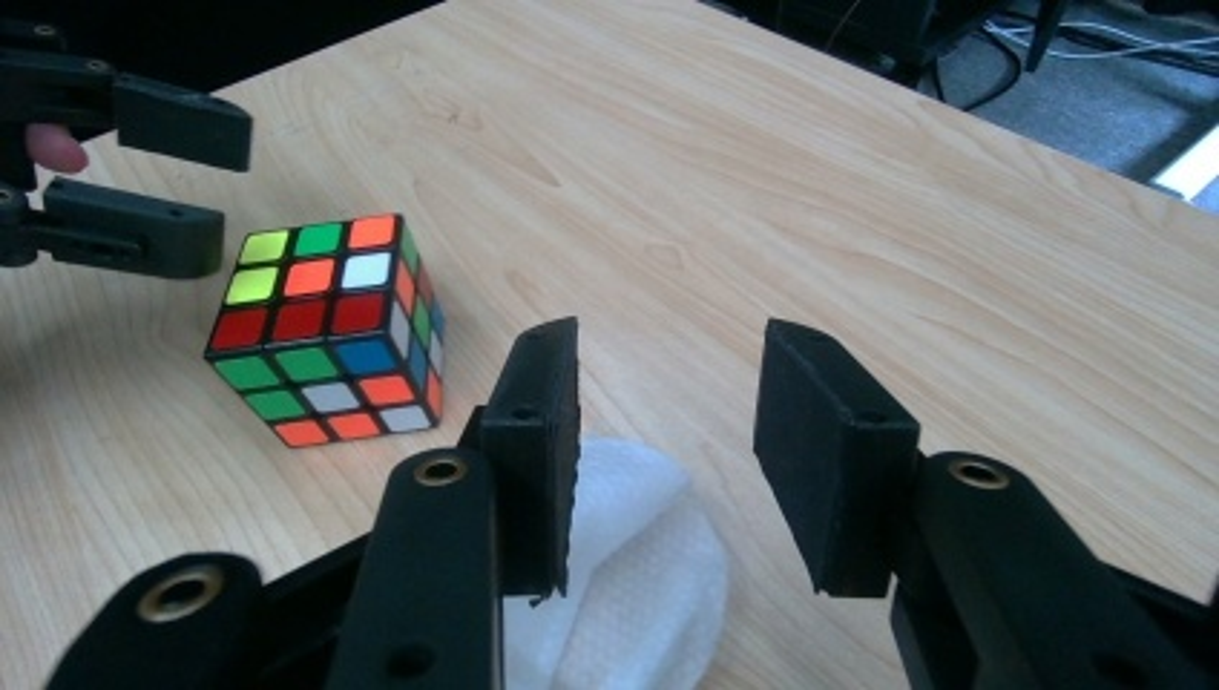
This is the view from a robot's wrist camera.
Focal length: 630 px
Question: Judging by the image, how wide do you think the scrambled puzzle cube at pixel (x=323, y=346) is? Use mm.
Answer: Approximately 78 mm.

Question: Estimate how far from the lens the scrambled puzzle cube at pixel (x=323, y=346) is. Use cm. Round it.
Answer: Approximately 18 cm.

